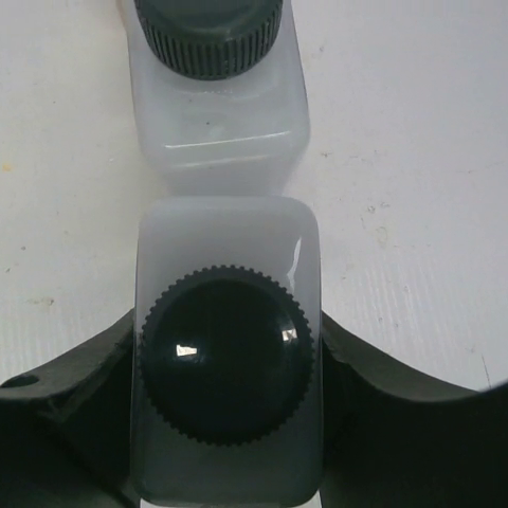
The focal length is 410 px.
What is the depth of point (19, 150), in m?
0.272
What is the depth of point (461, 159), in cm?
27.2
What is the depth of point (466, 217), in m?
0.266
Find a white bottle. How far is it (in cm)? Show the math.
Position in the image: (217, 132)
Opposite edges: (135, 105), (302, 83)
Size in pixels = sqrt((302 - 135)^2 + (105 - 83)^2) = 168 px
Physical size ≈ 4.5 cm
Depth = focal length * physical size / size in pixels = 410 * 4.5 / 168 = 11.0 cm
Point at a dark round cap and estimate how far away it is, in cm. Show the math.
Position in the image: (207, 39)
Opposite edges: (147, 40), (274, 40)
Size in pixels = 274 - 147 = 127 px
Physical size ≈ 3.1 cm
Depth = focal length * physical size / size in pixels = 410 * 3.1 / 127 = 10.0 cm
